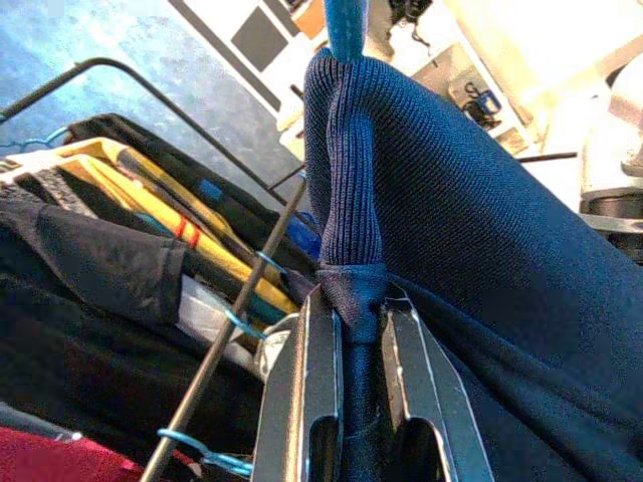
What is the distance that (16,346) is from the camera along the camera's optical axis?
0.52 metres

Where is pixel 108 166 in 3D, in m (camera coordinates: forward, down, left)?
(0.644, -0.116, 0.342)

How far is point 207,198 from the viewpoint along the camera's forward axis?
2.482 feet

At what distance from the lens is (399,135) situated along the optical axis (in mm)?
86

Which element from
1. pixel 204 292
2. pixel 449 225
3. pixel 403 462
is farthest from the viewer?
pixel 204 292

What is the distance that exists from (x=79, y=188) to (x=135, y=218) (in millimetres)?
87

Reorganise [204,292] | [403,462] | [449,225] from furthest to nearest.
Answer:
[204,292]
[449,225]
[403,462]

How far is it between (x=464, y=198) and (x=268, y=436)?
0.06 meters

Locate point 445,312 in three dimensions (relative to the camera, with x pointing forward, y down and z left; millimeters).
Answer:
(104, 19, -31)

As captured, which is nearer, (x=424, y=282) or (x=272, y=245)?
(x=424, y=282)

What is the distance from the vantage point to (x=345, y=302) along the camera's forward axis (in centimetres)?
8.2

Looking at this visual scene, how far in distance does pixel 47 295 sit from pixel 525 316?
595 mm

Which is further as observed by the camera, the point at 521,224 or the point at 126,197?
the point at 126,197

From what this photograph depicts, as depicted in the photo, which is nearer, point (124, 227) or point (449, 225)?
point (449, 225)

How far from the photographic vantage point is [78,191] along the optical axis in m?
0.60

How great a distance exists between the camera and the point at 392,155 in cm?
8.8

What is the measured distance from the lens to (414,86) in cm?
8.6

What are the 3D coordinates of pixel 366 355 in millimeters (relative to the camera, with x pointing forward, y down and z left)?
(81, 23, -8)

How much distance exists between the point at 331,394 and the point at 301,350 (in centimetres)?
1.0

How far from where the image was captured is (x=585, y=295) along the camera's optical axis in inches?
4.23

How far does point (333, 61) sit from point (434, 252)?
51 mm

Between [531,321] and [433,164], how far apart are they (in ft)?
0.17

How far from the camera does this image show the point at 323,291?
0.09 meters
